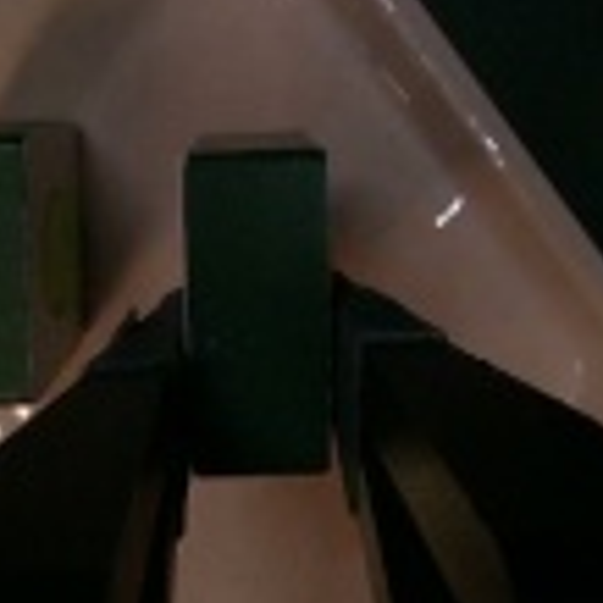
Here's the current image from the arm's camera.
Which has more distance from the camera: the spot at pixel <80, 24> or the spot at pixel <467, 412>?
A: the spot at pixel <80, 24> B: the spot at pixel <467, 412>

A

Measure the spot at pixel <80, 24> to the spot at pixel <489, 384>, straight line.
A: 2.5 cm B: 21.0 cm C: 10.3 cm D: 5.1 cm

C

Distance from camera: which is greater, the spot at pixel <251, 301> or the spot at pixel <489, 384>?
A: the spot at pixel <251, 301> B: the spot at pixel <489, 384>

A

